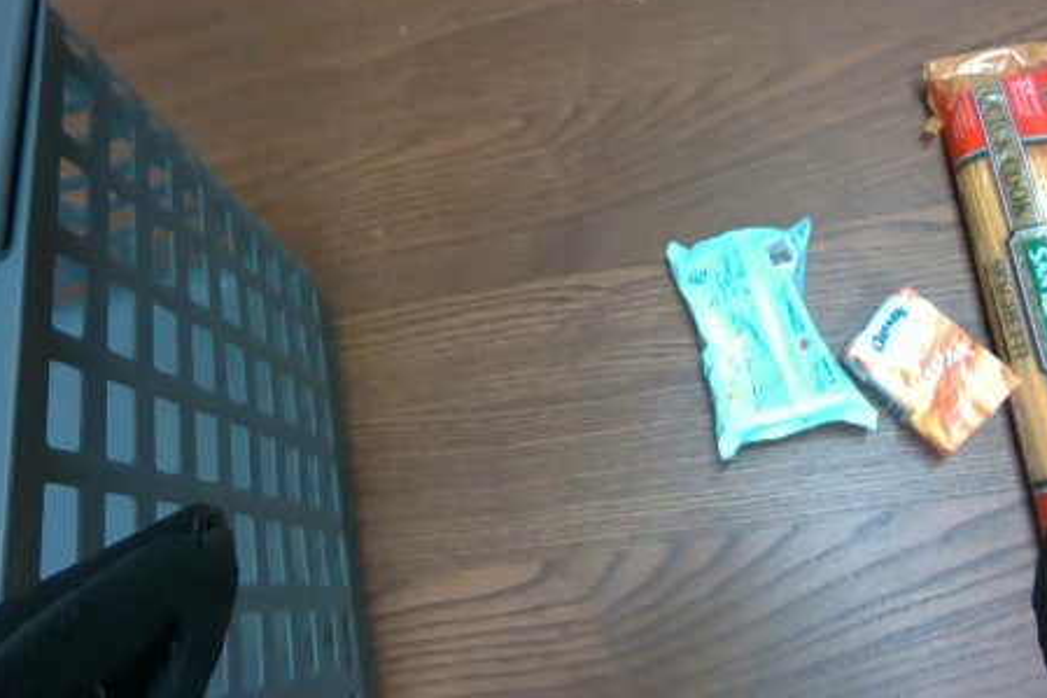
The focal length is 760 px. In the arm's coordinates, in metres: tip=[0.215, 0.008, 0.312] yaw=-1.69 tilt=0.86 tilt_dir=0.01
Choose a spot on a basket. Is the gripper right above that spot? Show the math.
Basket: pixel (103, 360)
Where the gripper would land: (708, 580)
Error right in the picture ≈ -0.180 m
Error up in the picture ≈ 0.059 m
Picture right, in the arm's axes = (cos(yaw), sin(yaw)) = (cos(-1.69), sin(-1.69)) = (-0.119, -0.993)
Picture up, in the arm's axes = (-sin(yaw), cos(yaw)) = (0.993, -0.119)
Move = error right * picture right + error up * picture up = -0.180 * (-0.119, -0.993) + 0.059 * (0.993, -0.119) = (0.080, 0.172) m
New position = tip + move = (0.215, 0.008) + (0.080, 0.172) = (0.295, 0.180) m
Length of the move = sqrt(0.080^2 + 0.172^2) = 0.190 m
Lined up (within 0.02 m)? 0.190 >= 0.02, so no
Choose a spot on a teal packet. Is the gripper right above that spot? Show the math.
Teal packet: pixel (784, 391)
Where the gripper would land: (708, 580)
Error right in the picture ≈ 0.042 m
Error up in the picture ≈ 0.092 m
Picture right, in the arm's axes = (cos(yaw), sin(yaw)) = (cos(-1.69), sin(-1.69)) = (-0.119, -0.993)
Picture up, in the arm's axes = (-sin(yaw), cos(yaw)) = (0.993, -0.119)
Move = error right * picture right + error up * picture up = 0.042 * (-0.119, -0.993) + 0.092 * (0.993, -0.119) = (0.086, -0.053) m
New position = tip + move = (0.215, 0.008) + (0.086, -0.053) = (0.301, -0.045) m
Length of the move = sqrt(0.086^2 + (-0.053)^2) = 0.101 m
Lined up (within 0.02 m)? 0.101 >= 0.02, so no
